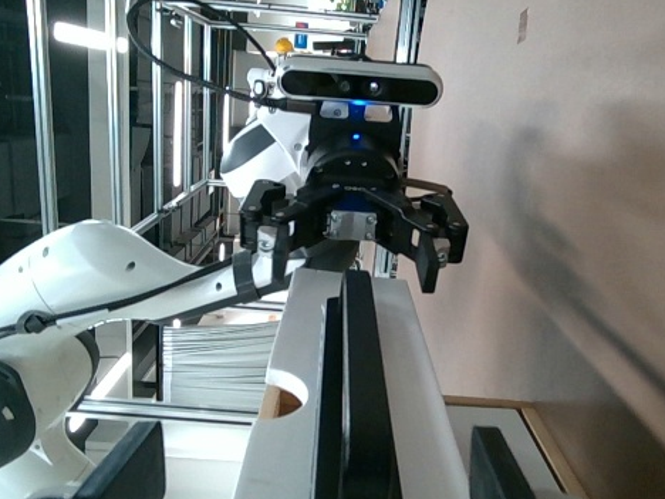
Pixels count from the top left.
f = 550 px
What distance is the handle at (361, 435) from the camera at, in centimetres? Round it.

17

Which is nearer to the camera, would you say: the point at (596, 492) or the point at (168, 408)?

point at (596, 492)

How far is the point at (554, 472) from me, looking through this camera, in centimetres? Round it.

36

I need the actual distance from the point at (554, 472) to the handle at (361, 435), not the on-screen one. Answer in centimetres. Round it.

25

Could you estimate how far the point at (614, 381) is from the camera, in centimetres? Round it.

31

Which of the point at (480, 165) and the point at (198, 296) is the camera farther from?

point at (480, 165)

What's the depth of the point at (536, 329) in this frame, in centimetres? Round it.

43

